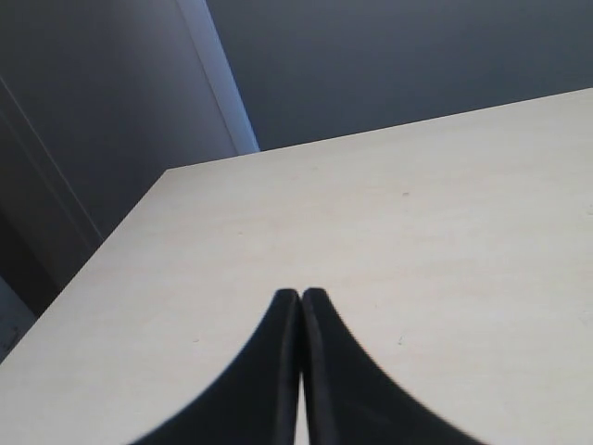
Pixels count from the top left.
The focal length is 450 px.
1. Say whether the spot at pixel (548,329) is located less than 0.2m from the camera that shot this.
no
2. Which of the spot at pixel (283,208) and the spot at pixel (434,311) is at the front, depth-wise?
the spot at pixel (434,311)
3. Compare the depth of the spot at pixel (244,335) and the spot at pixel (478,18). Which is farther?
the spot at pixel (478,18)
